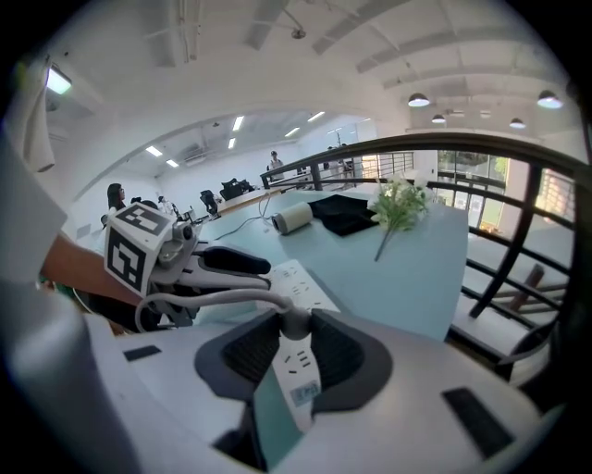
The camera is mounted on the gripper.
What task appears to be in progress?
Handling a cable at a power strip
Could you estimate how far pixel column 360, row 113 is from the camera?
That's 2.89 m.
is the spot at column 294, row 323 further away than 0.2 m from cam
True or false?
false
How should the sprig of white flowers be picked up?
It should be gripped lightly by the stem so that the blossoms are not crushed.
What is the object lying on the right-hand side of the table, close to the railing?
A sprig of white flowers
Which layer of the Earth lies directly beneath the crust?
The mantle
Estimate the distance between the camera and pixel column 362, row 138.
The depth is 3.93 m.
